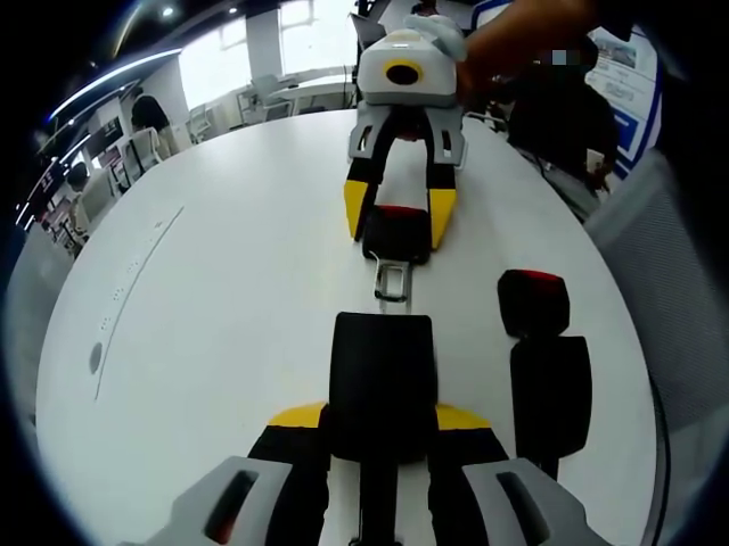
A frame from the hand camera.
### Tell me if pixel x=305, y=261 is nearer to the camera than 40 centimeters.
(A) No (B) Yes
B

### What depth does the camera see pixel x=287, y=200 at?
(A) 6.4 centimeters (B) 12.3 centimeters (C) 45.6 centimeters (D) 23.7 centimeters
D

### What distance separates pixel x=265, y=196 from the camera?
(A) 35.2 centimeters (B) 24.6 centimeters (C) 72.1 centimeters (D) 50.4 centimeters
B

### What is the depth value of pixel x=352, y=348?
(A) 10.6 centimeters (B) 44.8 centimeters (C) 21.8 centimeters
A

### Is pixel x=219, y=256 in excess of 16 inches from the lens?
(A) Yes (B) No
B

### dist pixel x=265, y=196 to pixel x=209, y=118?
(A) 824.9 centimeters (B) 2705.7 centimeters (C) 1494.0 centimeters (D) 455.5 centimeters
D

